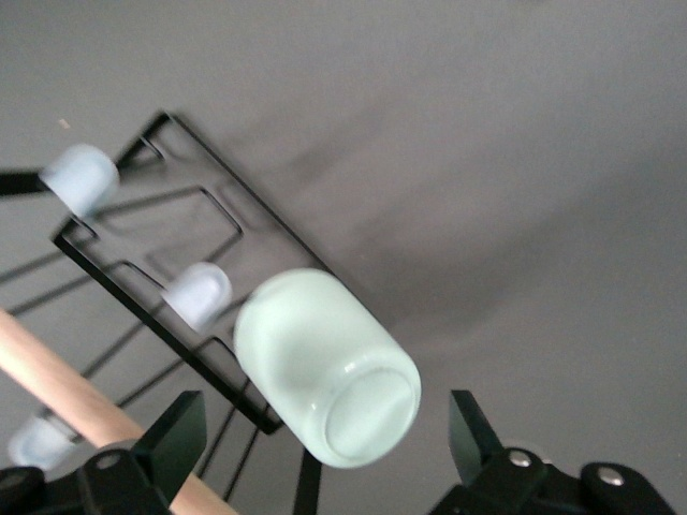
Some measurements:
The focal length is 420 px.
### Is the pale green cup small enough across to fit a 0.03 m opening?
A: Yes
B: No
B

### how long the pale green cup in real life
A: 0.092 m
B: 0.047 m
A

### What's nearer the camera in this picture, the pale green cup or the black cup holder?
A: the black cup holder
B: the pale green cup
B

